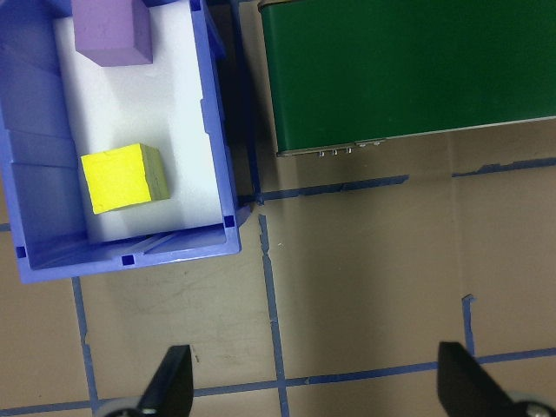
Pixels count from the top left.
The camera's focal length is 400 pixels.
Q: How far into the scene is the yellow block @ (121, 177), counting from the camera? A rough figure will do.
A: 400 mm or so.
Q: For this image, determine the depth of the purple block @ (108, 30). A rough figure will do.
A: Roughly 398 mm from the viewpoint.
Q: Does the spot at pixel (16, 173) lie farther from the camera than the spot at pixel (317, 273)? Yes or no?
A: No
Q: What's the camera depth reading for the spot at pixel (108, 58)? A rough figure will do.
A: 427 mm or so.
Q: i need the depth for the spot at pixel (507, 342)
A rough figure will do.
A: I'd estimate 498 mm.
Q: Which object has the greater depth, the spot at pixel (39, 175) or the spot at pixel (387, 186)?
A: My answer is the spot at pixel (387, 186).
